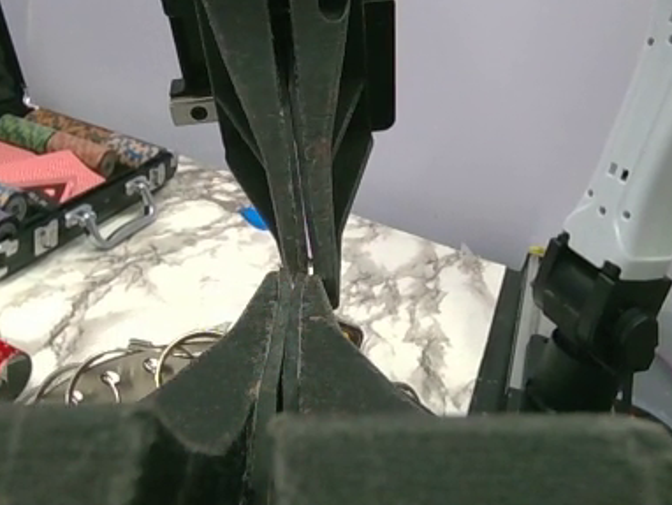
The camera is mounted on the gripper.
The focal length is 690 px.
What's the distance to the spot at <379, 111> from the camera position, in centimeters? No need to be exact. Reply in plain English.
The camera sees the spot at <379, 111> at a depth of 23 centimeters.

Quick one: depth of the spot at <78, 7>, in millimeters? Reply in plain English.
Looking through the camera, the spot at <78, 7> is about 901 millimeters away.

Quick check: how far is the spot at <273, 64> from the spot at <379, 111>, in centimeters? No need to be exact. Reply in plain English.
The spot at <273, 64> and the spot at <379, 111> sit about 6 centimeters from each other.

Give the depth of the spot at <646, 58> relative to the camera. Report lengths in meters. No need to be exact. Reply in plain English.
The camera sees the spot at <646, 58> at a depth of 0.44 meters.

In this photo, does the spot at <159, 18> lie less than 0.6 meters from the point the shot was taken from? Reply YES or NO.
NO

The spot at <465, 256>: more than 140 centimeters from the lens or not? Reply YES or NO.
NO

